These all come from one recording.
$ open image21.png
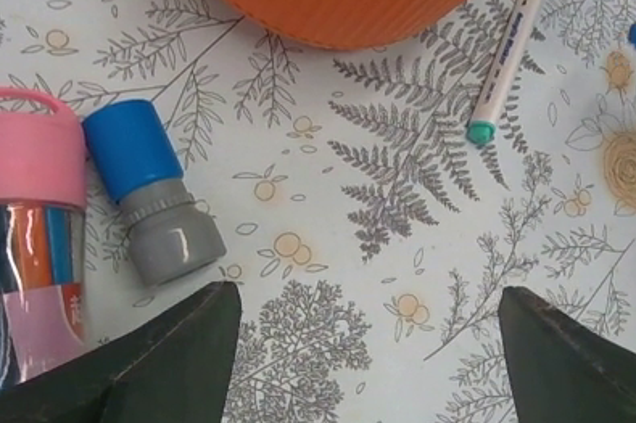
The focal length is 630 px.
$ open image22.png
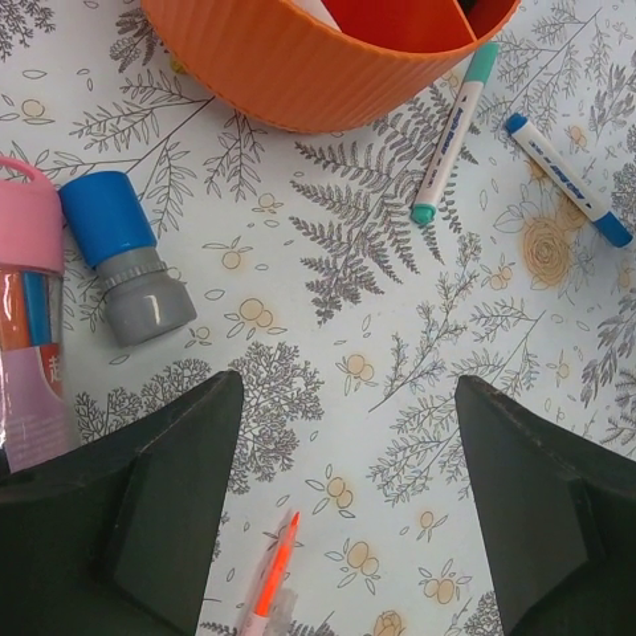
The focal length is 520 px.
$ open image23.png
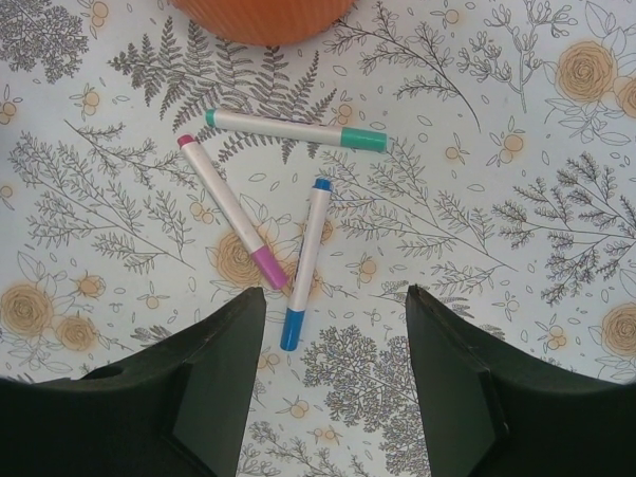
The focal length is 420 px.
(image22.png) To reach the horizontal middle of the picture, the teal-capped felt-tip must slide left.
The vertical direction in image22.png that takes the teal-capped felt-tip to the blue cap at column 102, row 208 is down.
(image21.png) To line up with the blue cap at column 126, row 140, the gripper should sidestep left.
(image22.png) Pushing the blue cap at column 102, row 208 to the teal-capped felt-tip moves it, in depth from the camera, farther
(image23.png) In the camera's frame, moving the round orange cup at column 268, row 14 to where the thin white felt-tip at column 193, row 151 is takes 0.062 m to the left, 0.055 m down and 0.070 m forward.
